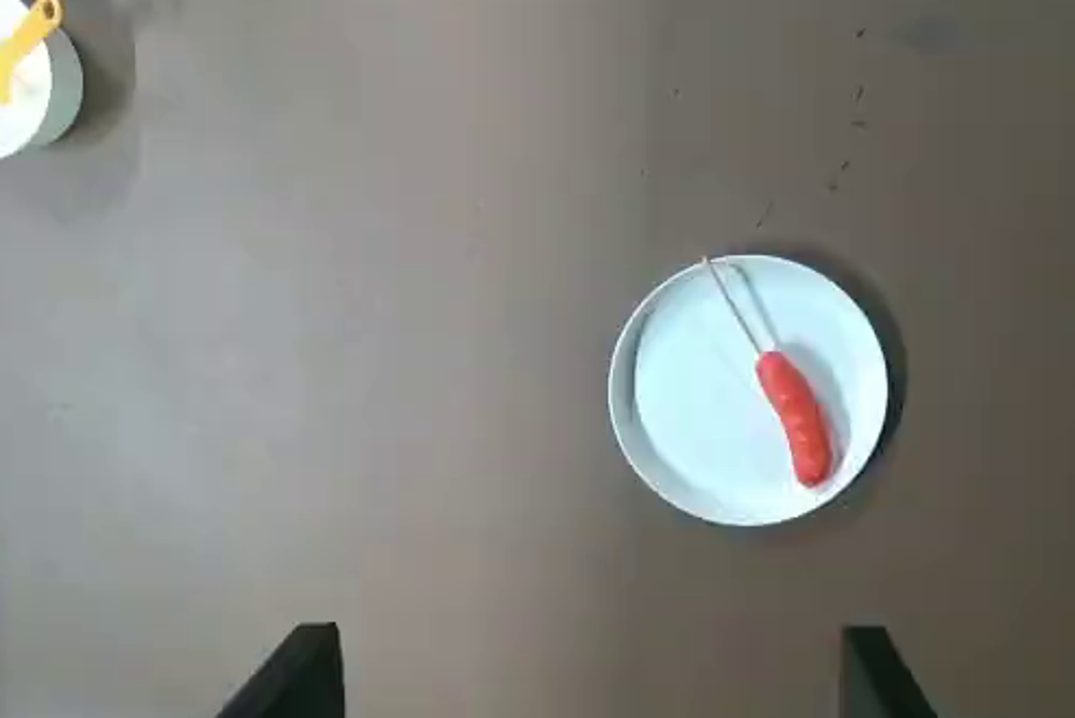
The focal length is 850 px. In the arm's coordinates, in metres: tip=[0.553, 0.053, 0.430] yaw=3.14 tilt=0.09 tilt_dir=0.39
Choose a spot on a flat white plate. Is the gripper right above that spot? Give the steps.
Flat white plate: pixel (685, 433)
Where the gripper would land: (684, 325)
Offset right in the picture ≈ 0.000 m
Offset up in the picture ≈ -0.075 m
Picture right, in the arm's axes = (cos(yaw), sin(yaw)) = (cos(3.14), sin(3.14)) = (-1.000, 0.002)
Picture up, in the arm's axes = (-sin(yaw), cos(yaw)) = (-0.002, -1.000)
Move = offset right * picture right + offset up * picture up = 0.000 * (-1.000, 0.002) + (-0.075) * (-0.002, -1.000) = (0.000, 0.075) m
Target = tip + move = (0.553, 0.053) + (0.000, 0.075) = (0.553, 0.128) m
Distance to move = sqrt(0.000^2 + 0.075^2) = 0.075 m
Lined up (within 0.02 m)? 0.075 >= 0.02, so no
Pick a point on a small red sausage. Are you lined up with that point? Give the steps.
Small red sausage: pixel (794, 413)
Where the gripper would land: (684, 325)
Offset right in the picture ≈ 0.072 m
Offset up in the picture ≈ -0.055 m
Picture right, in the arm's axes = (cos(yaw), sin(yaw)) = (cos(3.14), sin(3.14)) = (-1.000, 0.002)
Picture up, in the arm's axes = (-sin(yaw), cos(yaw)) = (-0.002, -1.000)
Move = offset right * picture right + offset up * picture up = 0.072 * (-1.000, 0.002) + (-0.055) * (-0.002, -1.000) = (-0.072, 0.055) m
Target = tip + move = (0.553, 0.053) + (-0.072, 0.055) = (0.481, 0.108) m
Distance to move = sqrt((-0.072)^2 + 0.055^2) = 0.091 m
Lined up (within 0.02 m)? 0.091 >= 0.02, so no
